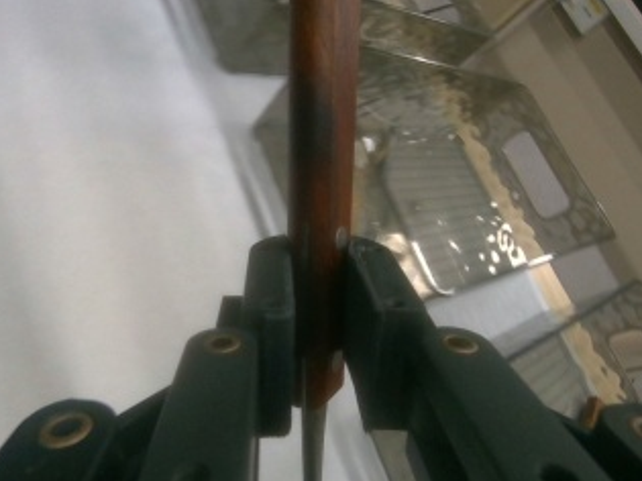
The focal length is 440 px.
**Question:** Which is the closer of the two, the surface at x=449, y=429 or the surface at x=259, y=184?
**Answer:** surface at x=449, y=429

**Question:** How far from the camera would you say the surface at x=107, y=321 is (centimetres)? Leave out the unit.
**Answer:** 18.5

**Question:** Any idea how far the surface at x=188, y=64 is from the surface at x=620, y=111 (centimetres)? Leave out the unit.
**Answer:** 147.5

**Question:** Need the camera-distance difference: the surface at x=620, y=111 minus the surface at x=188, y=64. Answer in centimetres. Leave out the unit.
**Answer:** 109.6

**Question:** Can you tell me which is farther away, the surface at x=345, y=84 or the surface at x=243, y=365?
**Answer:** surface at x=345, y=84

